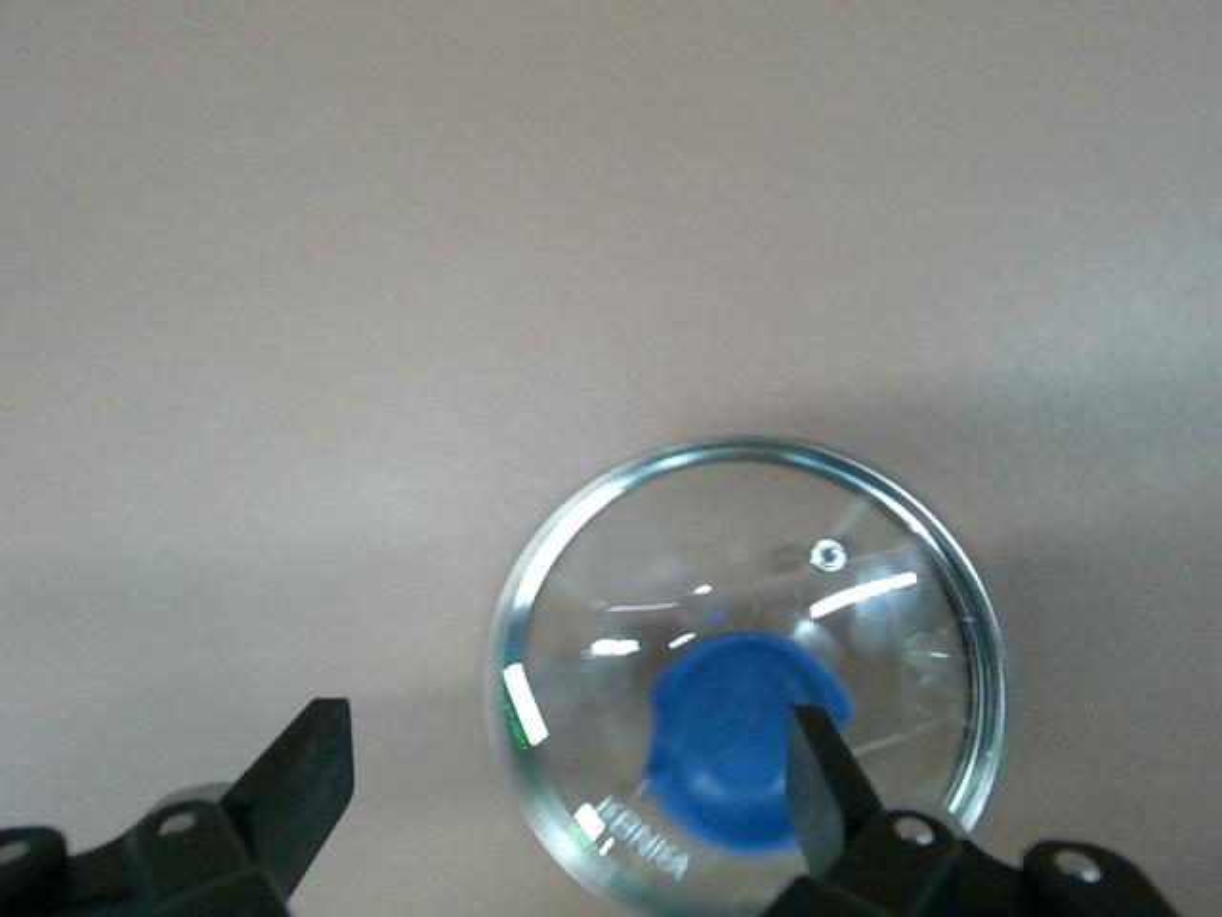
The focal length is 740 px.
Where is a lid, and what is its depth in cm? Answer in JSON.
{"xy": [722, 583], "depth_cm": 25.2}
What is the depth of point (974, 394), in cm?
24.6
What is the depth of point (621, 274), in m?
0.259
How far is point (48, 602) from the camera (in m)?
0.281
